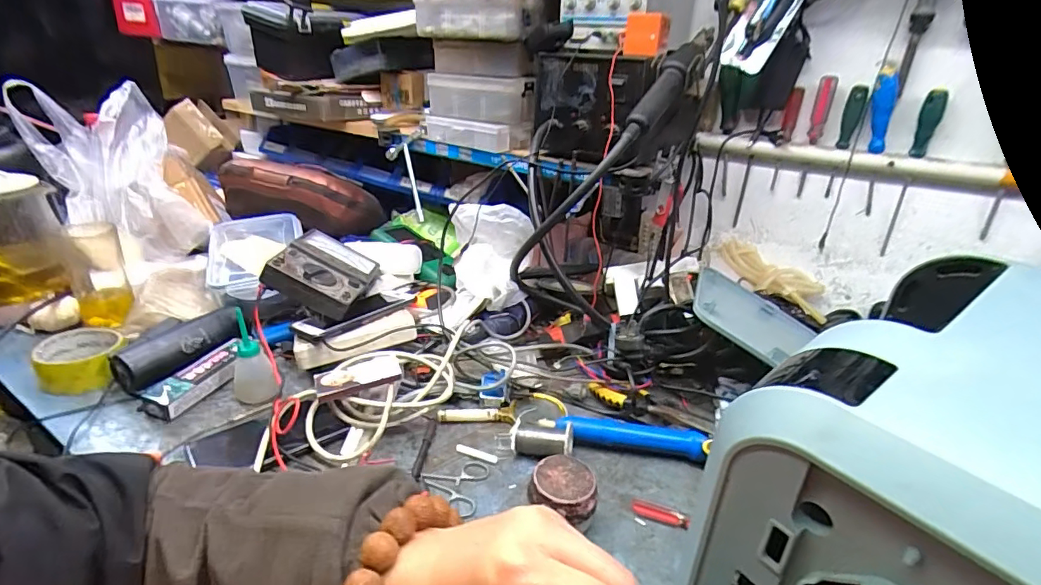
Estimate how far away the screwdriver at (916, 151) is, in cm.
71.6
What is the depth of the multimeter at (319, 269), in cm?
70.2
